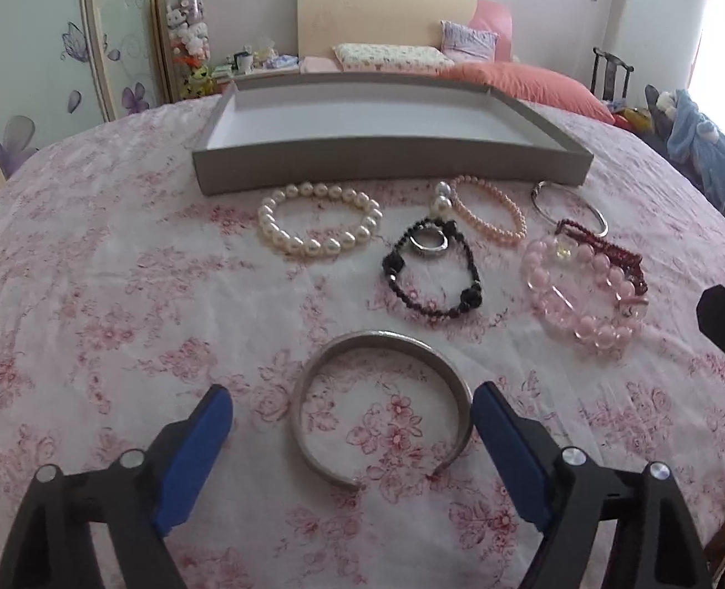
what is distance of the grey tray at x=389, y=168 to the camera
In millimetres, please.
Approx. 224 millimeters.

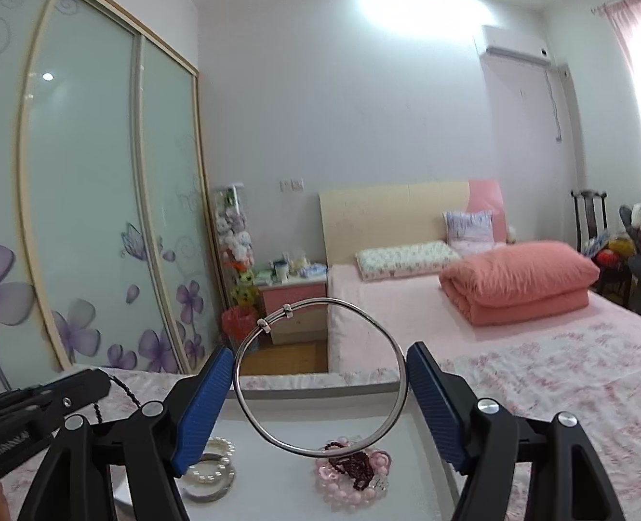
what is distance of the tray at x=410, y=480 to the camera
In millimetres, please.
Approx. 217 millimeters.

